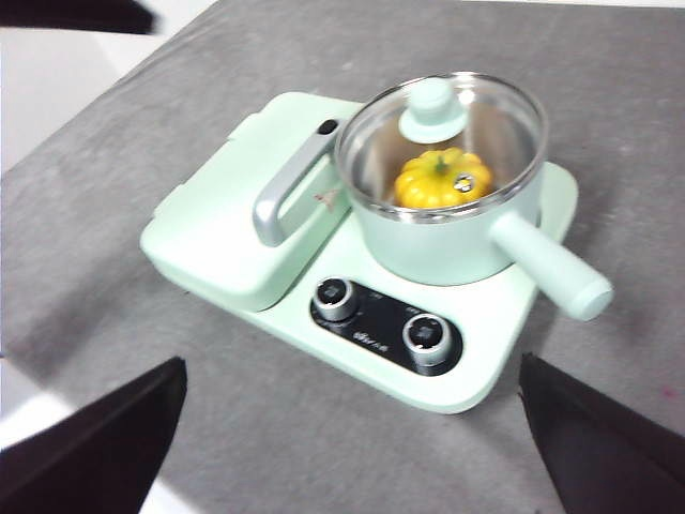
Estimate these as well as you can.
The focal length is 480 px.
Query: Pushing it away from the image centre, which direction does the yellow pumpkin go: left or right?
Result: right
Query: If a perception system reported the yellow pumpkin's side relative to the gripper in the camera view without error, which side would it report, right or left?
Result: right
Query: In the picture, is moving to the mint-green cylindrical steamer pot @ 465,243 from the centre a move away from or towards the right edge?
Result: towards
